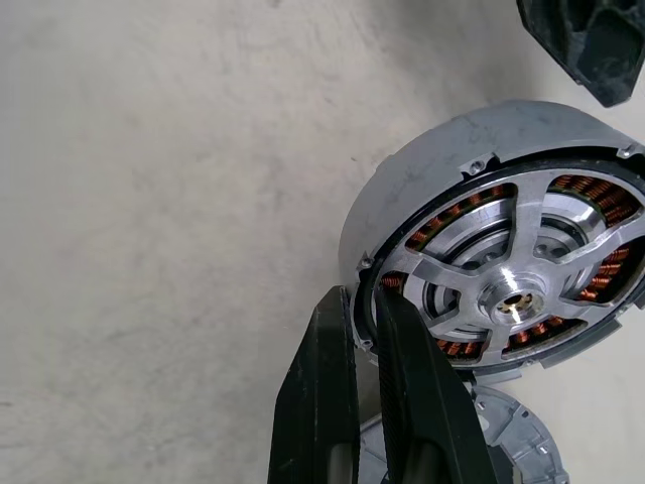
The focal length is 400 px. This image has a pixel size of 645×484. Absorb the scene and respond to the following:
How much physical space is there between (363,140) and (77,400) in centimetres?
14.5

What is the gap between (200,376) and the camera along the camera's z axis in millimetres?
145

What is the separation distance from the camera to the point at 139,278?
0.14 metres

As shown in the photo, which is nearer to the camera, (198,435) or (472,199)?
(472,199)

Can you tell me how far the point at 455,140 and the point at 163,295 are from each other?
4.48 inches

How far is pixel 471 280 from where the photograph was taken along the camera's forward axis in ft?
0.30

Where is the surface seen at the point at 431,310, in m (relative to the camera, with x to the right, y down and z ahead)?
(0.029, 0.018, 0.102)

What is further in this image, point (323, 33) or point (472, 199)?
point (323, 33)

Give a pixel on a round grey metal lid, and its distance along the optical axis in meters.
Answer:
(525, 438), 0.148 meters

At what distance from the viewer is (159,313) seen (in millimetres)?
144

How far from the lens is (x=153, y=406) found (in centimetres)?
14.1

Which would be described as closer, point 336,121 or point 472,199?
point 472,199

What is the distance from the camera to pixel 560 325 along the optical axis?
10.9 centimetres

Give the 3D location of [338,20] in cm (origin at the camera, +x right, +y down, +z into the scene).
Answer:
(0.9, -9.3, 16.6)

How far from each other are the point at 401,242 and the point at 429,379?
0.03 metres

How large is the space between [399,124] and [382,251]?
0.333 feet

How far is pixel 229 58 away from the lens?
6.23 inches

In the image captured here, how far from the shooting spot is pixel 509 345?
11.3 centimetres
